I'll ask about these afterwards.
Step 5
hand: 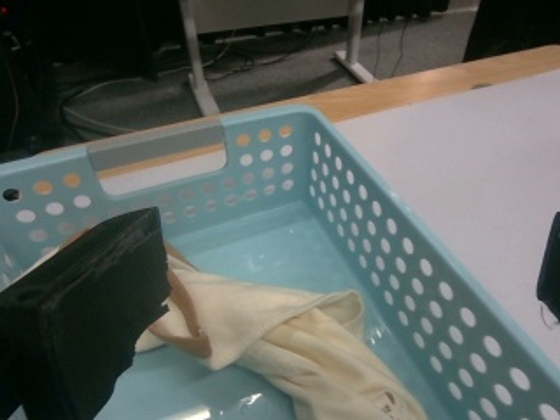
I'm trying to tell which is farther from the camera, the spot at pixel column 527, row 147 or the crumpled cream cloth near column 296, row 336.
The spot at pixel column 527, row 147
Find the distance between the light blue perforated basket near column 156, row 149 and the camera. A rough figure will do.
0.25 m
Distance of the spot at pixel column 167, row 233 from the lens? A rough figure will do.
0.29 m
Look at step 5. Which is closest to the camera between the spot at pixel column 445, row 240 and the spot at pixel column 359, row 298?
The spot at pixel column 359, row 298
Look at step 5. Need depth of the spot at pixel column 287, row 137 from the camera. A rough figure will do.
0.27 m
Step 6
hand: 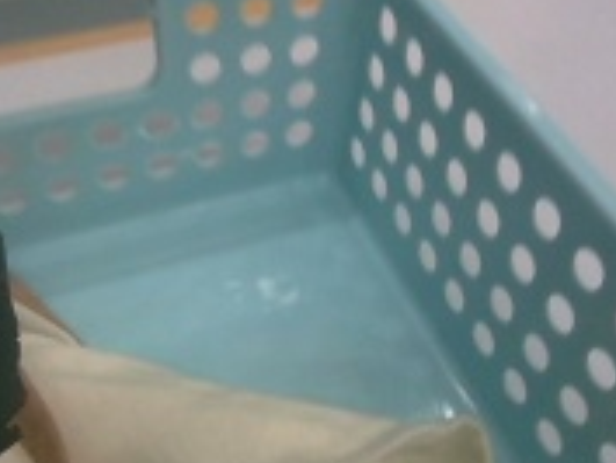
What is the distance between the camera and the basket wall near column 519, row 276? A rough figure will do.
0.18 m
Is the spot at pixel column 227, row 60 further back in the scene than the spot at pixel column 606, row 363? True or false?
True
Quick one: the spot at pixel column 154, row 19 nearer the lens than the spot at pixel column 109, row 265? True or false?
True
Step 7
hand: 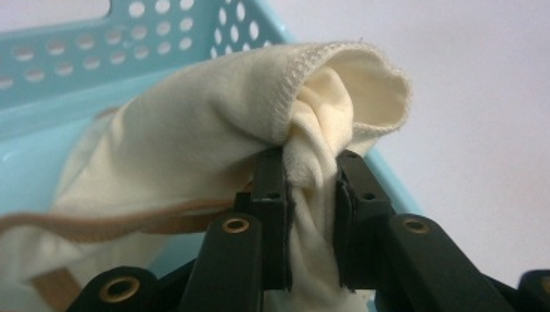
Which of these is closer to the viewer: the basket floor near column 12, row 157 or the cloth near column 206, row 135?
The cloth
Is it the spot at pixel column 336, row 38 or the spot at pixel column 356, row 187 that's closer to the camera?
The spot at pixel column 356, row 187
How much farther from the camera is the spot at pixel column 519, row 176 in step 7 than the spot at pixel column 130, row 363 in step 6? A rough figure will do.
0.11 m
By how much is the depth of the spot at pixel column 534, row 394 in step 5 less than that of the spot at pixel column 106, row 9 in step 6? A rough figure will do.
0.06 m
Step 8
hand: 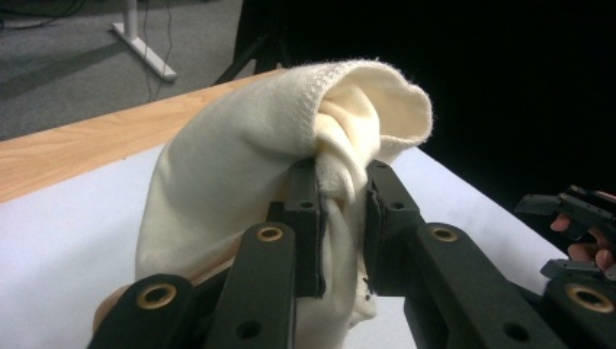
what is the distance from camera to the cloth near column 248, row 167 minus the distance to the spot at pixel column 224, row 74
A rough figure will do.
-1.40 m
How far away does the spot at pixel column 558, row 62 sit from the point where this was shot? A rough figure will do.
0.67 m
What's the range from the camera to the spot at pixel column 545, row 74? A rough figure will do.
0.69 m
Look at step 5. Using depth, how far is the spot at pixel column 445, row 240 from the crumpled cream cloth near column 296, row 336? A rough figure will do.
0.15 m
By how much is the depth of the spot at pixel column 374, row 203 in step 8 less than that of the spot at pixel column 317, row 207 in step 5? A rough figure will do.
0.21 m
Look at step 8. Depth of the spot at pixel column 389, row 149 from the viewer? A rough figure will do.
0.12 m
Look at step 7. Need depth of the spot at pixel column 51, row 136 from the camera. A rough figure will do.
0.19 m
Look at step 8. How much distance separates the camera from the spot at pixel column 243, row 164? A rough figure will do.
0.11 m
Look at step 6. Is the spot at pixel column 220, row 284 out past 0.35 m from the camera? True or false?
False
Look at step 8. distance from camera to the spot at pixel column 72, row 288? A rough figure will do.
0.24 m
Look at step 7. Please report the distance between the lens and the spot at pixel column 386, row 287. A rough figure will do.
0.07 m
